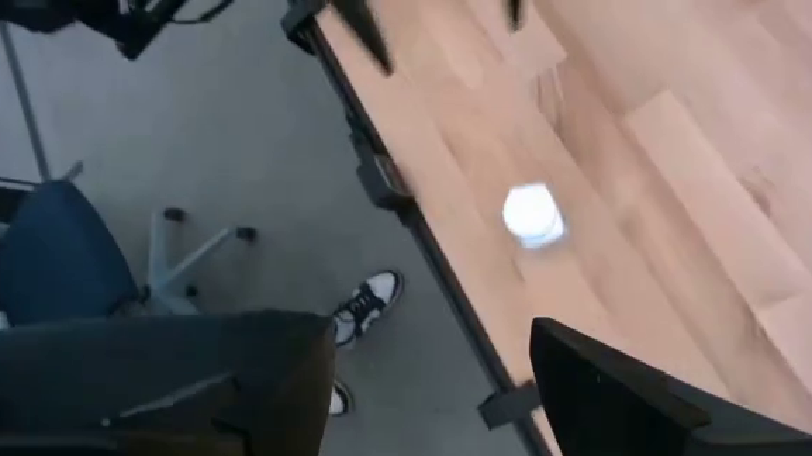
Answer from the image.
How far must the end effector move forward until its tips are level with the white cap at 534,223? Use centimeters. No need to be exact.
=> 23 centimeters
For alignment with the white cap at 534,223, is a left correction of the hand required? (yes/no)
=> No
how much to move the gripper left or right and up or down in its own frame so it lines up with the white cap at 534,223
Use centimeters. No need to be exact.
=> Right 9 centimeters, down 4 centimeters
